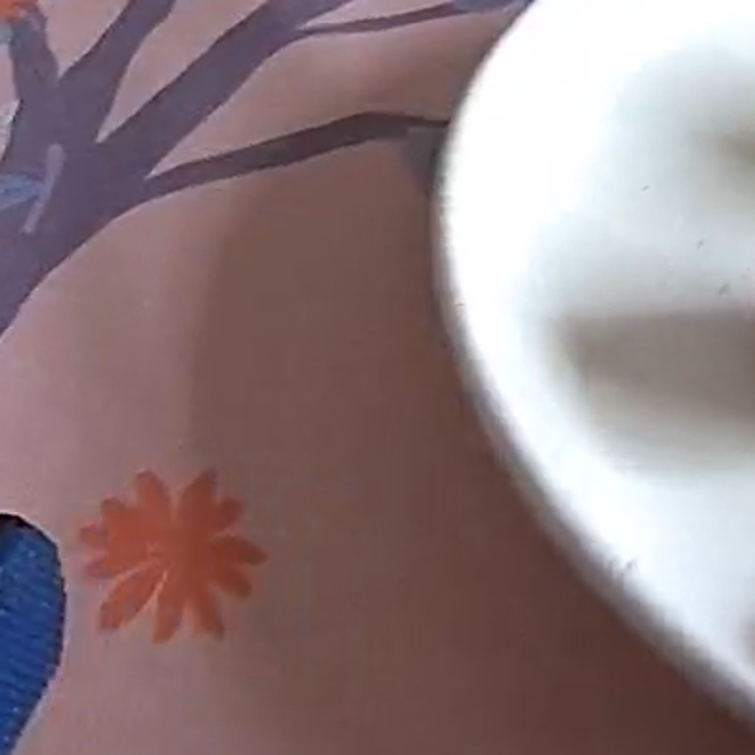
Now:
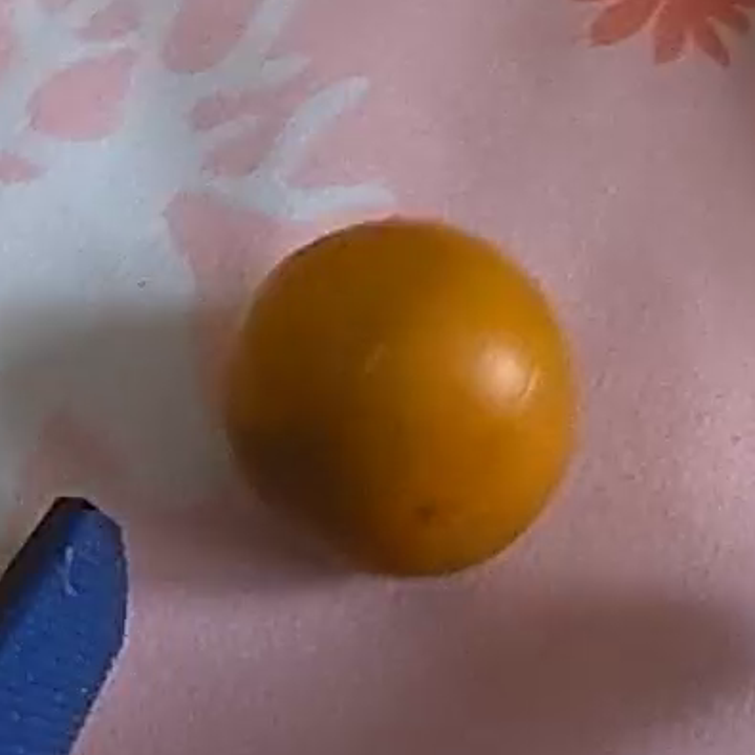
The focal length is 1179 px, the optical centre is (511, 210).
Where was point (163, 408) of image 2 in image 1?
out of view
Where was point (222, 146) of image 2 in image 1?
out of view
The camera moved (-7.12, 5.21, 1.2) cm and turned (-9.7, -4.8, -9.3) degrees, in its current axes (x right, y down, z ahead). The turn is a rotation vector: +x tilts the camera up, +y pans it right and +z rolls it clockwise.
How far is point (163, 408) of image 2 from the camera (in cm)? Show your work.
Same point in image 1: out of view, so can't triangulate
Depth ≈ 13.6 cm
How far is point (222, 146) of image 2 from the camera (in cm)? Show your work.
Same point in image 1: out of view, so can't triangulate
Depth ≈ 16.0 cm
